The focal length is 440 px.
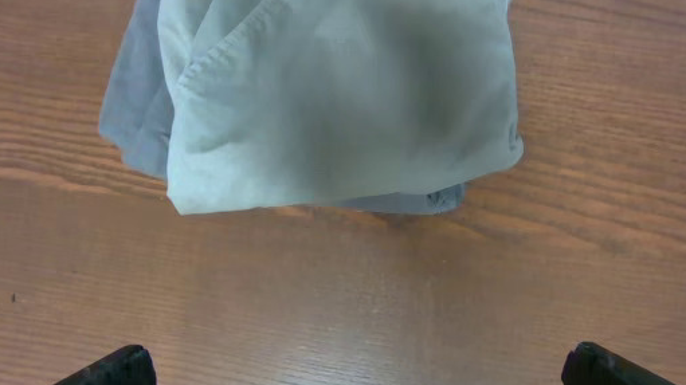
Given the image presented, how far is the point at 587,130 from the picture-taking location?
0.338 meters

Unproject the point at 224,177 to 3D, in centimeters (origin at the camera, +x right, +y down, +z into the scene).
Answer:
(-7.5, -0.9, 28.1)

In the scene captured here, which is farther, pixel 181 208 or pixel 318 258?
pixel 318 258

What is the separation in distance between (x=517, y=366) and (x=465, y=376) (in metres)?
0.038

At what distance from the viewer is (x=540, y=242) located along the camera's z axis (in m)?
0.321

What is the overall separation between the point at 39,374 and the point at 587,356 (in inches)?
15.07

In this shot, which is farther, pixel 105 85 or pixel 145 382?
pixel 105 85

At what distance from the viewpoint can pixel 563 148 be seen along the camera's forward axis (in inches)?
13.22

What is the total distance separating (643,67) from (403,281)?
0.857 feet

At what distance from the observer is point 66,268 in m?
0.344

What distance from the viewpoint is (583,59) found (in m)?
0.351

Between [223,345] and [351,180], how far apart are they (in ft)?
0.522

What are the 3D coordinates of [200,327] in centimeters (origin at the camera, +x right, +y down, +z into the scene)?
(-10.6, 10.2, 32.6)

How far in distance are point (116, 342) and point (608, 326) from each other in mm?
366

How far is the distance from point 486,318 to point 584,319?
7.1 cm

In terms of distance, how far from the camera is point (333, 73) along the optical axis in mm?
282

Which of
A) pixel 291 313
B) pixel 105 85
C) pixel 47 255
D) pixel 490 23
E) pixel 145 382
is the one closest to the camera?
pixel 145 382

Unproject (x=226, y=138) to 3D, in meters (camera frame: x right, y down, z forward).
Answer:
(-0.073, -0.033, 0.278)

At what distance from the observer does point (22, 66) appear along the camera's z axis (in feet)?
1.277

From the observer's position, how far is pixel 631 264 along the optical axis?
1.024ft

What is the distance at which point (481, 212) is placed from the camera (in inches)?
12.97

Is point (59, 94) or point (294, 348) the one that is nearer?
point (294, 348)

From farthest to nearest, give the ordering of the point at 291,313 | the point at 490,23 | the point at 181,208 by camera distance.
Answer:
the point at 291,313 > the point at 181,208 > the point at 490,23
